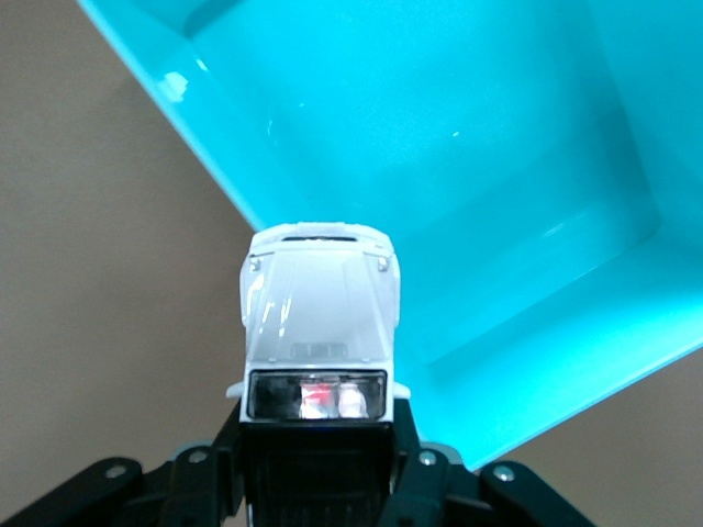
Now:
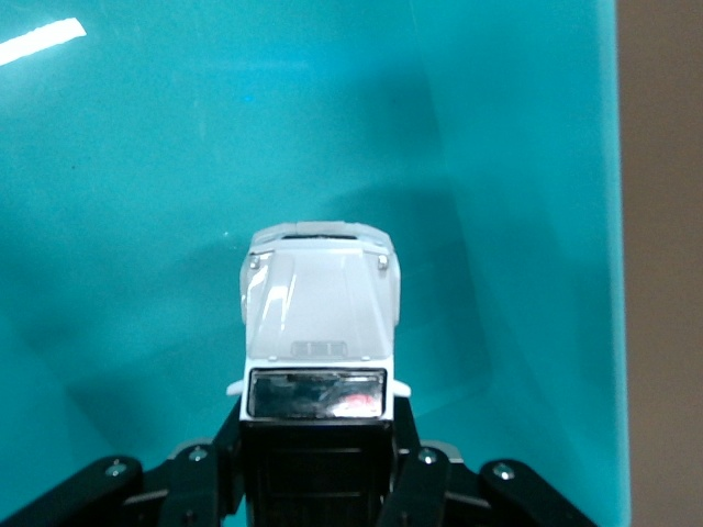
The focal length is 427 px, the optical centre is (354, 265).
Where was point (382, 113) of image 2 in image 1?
[551, 19]
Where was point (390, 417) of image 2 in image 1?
moved
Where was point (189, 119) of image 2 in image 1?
[424, 57]
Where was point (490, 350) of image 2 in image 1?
[659, 192]
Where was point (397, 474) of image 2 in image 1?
on the gripper
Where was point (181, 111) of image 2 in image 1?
[418, 52]
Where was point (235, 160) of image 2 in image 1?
[455, 79]
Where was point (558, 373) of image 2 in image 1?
out of view
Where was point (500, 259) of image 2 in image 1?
[666, 100]
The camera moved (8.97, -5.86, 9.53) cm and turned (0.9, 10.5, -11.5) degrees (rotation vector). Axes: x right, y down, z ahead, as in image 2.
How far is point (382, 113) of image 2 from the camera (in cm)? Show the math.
In image 1: (551, 19)
Lens distortion: small
Without the rotation = (551, 19) rotated by (-0.9, -10.5, 11.5) degrees = (502, 78)
Parallax in x = 502 - 382 = 120 px
Pixels from centre = 502 - 354 = 148 px
Depth = (focal length * move right - pixels from centre * move ahead) / parallax = (427 * 8.97 - 148 * 9.53) / 120 = (3830.19 - 1410.44) / 120 = 2419.75 / 120 = 20.2 cm
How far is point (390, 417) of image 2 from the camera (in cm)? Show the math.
In image 1: it moved, so can't triangulate
Depth by eye ≈ 12.6 cm
